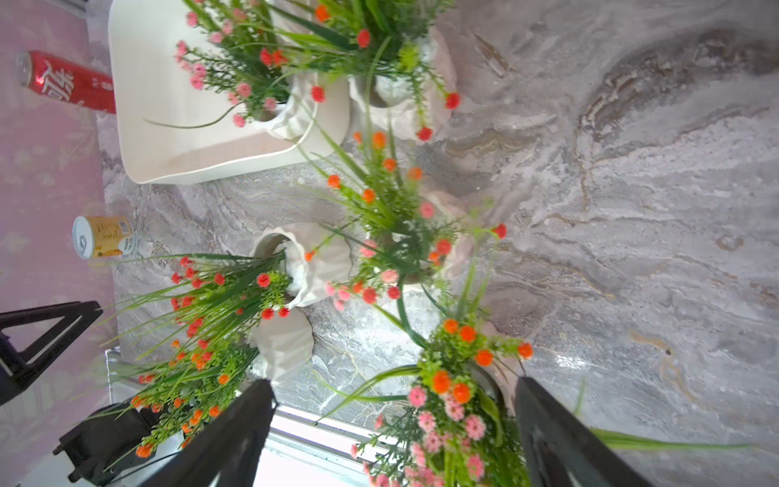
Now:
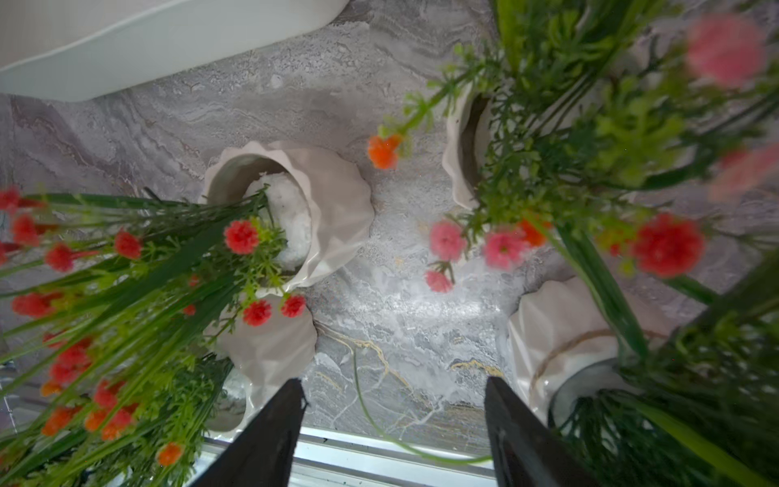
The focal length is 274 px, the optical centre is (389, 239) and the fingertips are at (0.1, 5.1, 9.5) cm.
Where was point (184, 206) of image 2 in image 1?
[242, 258]
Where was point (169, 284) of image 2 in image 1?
[232, 297]
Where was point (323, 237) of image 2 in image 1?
[309, 279]
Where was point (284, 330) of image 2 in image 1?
[290, 334]
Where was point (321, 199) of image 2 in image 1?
[309, 259]
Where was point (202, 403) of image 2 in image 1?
[240, 363]
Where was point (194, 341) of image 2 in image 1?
[240, 327]
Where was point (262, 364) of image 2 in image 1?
[274, 352]
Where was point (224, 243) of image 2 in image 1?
[256, 282]
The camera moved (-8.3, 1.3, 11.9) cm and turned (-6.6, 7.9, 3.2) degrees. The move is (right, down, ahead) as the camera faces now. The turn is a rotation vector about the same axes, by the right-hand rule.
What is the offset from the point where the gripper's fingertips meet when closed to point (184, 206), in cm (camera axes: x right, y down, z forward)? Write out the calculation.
Same point in image 1: (242, 258)
Lens distortion: small, but non-square pixels can throw off triangulation
Estimated depth ≈ 13.9 cm
Right of the camera ≈ -10.5 cm
Down from the camera ≈ -1.5 cm
Offset = (right, down, depth) - fingertips = (-10.5, -1.5, 13.9) - (0.1, 5.1, 9.5) = (-10.6, -6.6, 4.4) cm
Is that point where the fingertips would close? no
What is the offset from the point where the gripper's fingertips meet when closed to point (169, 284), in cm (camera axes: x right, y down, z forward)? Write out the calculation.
Same point in image 1: (232, 297)
Lens distortion: small, but non-square pixels can throw off triangulation
Estimated depth ≈ 11.2 cm
Right of the camera = (x - centre x) * depth / focal length = (169 - 389) * 11.2 / 274 = -9.0 cm
Down from the camera = (y - centre y) * depth / focal length = (284 - 239) * 11.2 / 274 = 1.8 cm
Offset = (right, down, depth) - fingertips = (-9.0, 1.8, 11.2) - (0.1, 5.1, 9.5) = (-9.1, -3.3, 1.7) cm
Is that point where the fingertips would close? no
